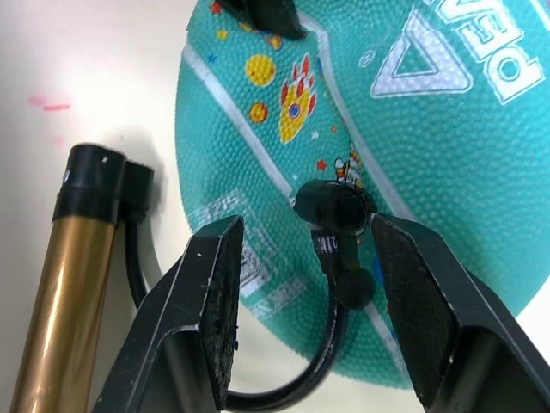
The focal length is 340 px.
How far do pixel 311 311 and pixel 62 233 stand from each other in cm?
12.2

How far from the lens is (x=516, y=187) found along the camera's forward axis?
0.292 ft

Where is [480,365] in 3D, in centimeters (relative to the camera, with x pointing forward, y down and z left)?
(5.7, 2.7, -3.5)

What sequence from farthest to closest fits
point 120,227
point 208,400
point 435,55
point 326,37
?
point 120,227 → point 326,37 → point 435,55 → point 208,400

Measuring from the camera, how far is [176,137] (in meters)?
0.15

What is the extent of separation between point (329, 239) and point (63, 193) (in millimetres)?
137

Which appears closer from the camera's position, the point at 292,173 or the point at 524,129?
the point at 524,129

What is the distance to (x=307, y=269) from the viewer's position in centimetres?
13.7

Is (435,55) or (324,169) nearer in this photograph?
(435,55)

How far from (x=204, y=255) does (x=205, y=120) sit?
8.4 cm

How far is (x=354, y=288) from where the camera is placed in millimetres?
100

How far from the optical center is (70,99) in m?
0.22

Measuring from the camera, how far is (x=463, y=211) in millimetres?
93

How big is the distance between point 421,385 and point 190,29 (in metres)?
0.15

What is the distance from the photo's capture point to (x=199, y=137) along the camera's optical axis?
141 mm

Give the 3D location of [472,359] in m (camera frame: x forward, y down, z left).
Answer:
(0.058, 0.027, -0.034)

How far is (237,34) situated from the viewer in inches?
5.36

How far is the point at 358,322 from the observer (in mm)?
116

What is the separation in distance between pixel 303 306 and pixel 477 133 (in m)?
0.09

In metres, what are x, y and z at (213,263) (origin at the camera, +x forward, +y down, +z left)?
(0.069, 0.012, 0.013)

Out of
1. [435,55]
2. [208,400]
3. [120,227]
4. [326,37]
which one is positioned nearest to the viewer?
[208,400]

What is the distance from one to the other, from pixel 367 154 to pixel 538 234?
52 mm

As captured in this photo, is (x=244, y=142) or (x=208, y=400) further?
(x=244, y=142)
